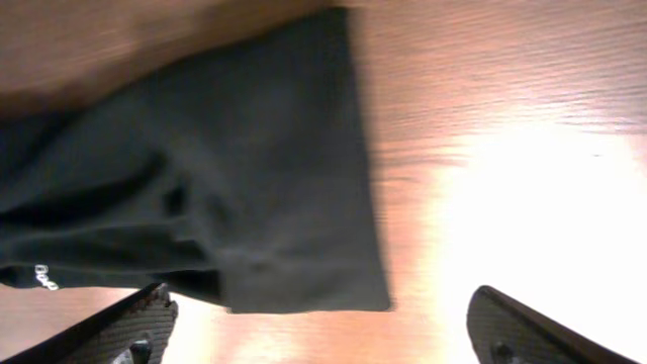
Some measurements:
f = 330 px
Prompt: After a left-right mirror of this image, would the small white logo at (x=41, y=269) sit in the left or right half? Return JSON.
Response: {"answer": "right"}

Prompt: Moving the small white logo at (x=41, y=269) the greatest distance sideways to touch a side border, which border, left or right, would it touch? Return JSON.
Response: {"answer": "right"}

